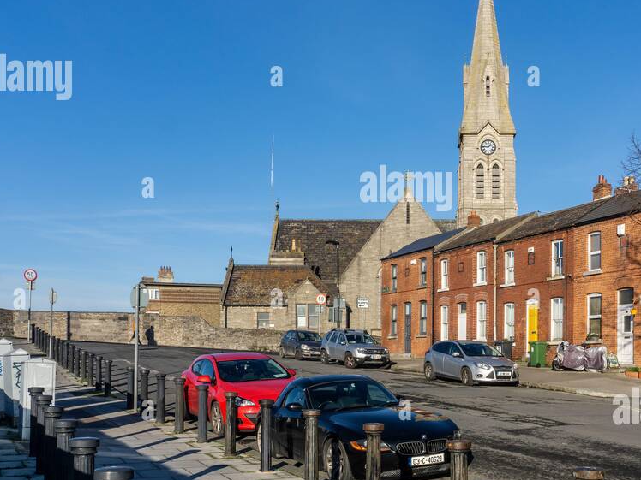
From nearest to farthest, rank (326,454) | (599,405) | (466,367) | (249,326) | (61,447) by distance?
(61,447) < (326,454) < (599,405) < (466,367) < (249,326)

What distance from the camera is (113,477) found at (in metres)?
5.77

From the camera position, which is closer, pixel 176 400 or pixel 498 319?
pixel 176 400

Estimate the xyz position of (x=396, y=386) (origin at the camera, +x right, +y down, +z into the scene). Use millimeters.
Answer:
(2420, 4653, 26051)

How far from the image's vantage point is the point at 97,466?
11788 mm

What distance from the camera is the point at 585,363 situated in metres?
28.5

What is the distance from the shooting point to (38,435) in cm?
1160

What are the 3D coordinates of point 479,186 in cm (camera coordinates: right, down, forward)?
(1445, -482, 7365)

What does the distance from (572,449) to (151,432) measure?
7714 mm

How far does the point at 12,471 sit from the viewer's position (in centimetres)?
1147

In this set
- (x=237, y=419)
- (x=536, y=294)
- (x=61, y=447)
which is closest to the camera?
(x=61, y=447)

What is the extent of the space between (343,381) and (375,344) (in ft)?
78.7

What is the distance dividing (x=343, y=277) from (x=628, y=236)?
3444 centimetres

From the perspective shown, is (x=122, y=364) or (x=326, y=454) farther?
(x=122, y=364)

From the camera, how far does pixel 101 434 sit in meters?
15.5

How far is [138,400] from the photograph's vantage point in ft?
63.5

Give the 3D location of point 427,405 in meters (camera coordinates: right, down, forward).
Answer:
(2.58, 4.01, 19.69)

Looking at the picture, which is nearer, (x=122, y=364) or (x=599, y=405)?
(x=599, y=405)

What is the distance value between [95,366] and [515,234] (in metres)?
19.5

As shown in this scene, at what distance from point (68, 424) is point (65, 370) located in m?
21.6

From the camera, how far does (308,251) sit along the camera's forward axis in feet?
225

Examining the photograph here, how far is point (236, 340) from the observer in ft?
167

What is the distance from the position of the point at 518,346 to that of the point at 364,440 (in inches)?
993
